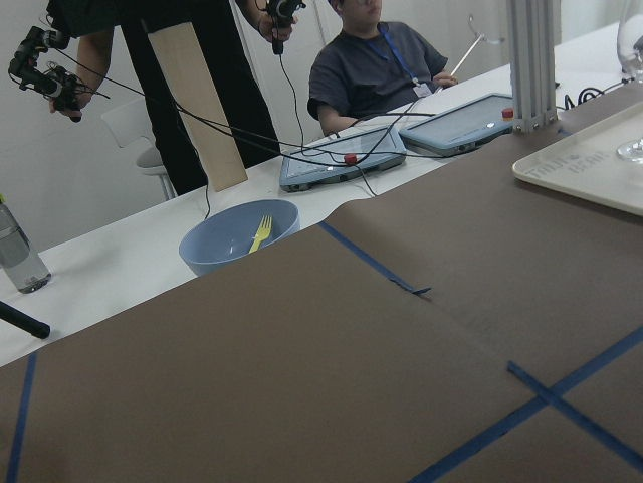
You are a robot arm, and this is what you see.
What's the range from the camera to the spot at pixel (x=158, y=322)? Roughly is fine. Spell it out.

Five hundred forty-five millimetres

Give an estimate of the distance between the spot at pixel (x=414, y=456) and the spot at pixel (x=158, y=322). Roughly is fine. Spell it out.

Three hundred forty-four millimetres

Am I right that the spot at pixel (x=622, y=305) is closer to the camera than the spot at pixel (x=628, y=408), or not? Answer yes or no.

No

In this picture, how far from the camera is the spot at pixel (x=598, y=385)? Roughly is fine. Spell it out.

Three hundred twenty-eight millimetres

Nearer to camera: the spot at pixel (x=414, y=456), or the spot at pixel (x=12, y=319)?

The spot at pixel (x=414, y=456)

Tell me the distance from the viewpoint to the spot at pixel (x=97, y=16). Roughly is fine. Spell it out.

Nine hundred fifty-eight millimetres

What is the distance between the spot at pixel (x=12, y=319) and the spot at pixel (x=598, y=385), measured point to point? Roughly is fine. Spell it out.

Seven hundred ninety-one millimetres

